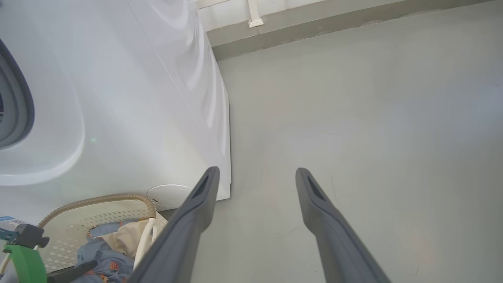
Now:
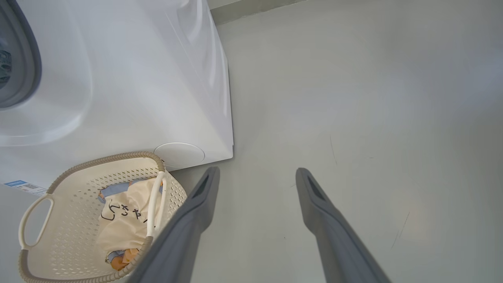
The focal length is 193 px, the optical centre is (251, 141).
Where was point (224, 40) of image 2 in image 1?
[226, 74]
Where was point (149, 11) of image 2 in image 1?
[143, 64]
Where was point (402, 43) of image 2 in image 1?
[402, 80]
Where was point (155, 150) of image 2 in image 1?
[147, 192]
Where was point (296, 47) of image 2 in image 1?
[296, 82]
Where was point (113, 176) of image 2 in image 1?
[103, 215]
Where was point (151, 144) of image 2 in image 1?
[144, 185]
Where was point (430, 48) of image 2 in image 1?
[431, 85]
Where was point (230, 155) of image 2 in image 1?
[227, 195]
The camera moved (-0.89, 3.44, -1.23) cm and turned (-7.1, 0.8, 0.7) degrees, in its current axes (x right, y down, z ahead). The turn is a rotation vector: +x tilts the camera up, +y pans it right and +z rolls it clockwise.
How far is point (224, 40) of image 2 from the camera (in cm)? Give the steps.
Match in image 1: (226, 74)
Lens distortion: small
With the camera's turn undone = (226, 74) rotated by (7.1, -0.8, -0.7) degrees = (221, 46)
Disparity in y = 46 − 40 = 6 px, too small to triangulate
Estimated depth ≈ 77.6 cm
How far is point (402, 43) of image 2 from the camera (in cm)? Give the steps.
Match in image 1: (402, 80)
Lens distortion: too large to triangulate
Estimated depth ≈ 54.7 cm
